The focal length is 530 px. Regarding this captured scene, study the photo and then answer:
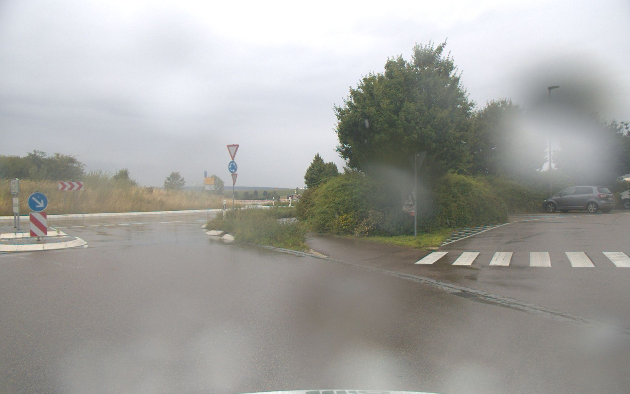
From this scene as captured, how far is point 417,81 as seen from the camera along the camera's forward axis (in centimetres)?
1874

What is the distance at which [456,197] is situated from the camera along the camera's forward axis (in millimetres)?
21461

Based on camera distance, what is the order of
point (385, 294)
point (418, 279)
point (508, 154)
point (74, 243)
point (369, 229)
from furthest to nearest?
point (508, 154)
point (369, 229)
point (74, 243)
point (418, 279)
point (385, 294)

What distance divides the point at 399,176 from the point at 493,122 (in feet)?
66.1

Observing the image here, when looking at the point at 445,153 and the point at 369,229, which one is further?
the point at 369,229

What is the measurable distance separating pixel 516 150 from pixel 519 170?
59.8 inches

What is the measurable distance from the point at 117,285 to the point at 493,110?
32.3m

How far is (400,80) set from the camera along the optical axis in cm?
1798

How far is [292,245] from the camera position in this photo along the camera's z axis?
53.6ft

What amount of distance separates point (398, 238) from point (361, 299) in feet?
30.8

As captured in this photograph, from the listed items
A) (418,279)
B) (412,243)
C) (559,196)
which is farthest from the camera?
(559,196)

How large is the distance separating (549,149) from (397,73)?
2316 cm

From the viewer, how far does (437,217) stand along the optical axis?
19.3 m

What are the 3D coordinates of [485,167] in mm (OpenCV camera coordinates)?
(11493, -1747, 36871)

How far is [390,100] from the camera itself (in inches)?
681

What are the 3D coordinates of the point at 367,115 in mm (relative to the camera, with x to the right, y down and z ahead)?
(1581, -2516, 17797)

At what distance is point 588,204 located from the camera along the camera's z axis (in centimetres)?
3130

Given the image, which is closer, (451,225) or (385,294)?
(385,294)

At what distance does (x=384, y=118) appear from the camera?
16.9 metres

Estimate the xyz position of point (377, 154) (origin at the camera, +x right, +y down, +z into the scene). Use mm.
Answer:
(2012, -1322, 18521)

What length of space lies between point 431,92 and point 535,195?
20.1m

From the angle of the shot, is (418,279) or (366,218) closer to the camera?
(418,279)

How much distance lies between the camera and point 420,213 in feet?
61.4
